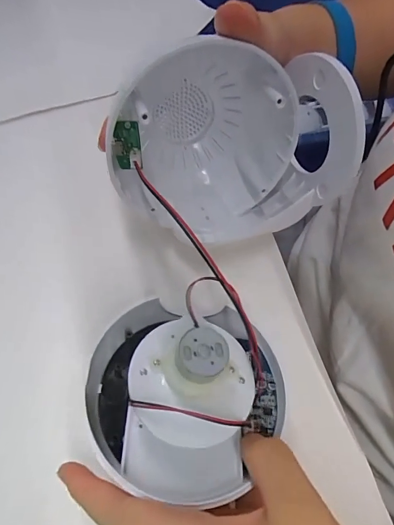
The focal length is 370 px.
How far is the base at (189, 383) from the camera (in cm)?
18.7
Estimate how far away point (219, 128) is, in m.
0.18
